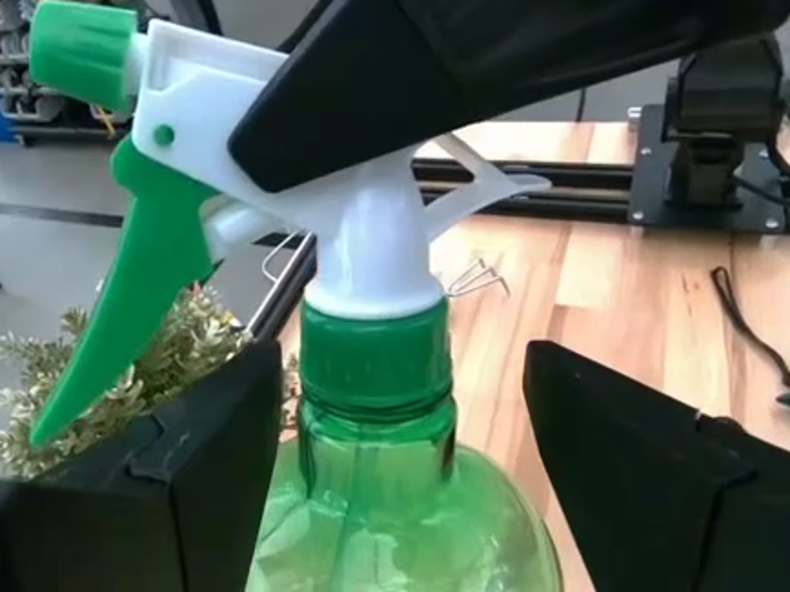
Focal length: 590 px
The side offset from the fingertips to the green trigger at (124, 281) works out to 51mm left.
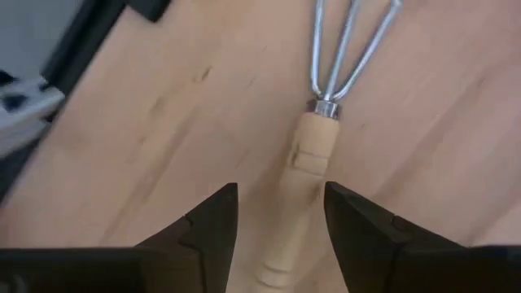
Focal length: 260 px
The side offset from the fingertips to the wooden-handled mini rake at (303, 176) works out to 10mm right.
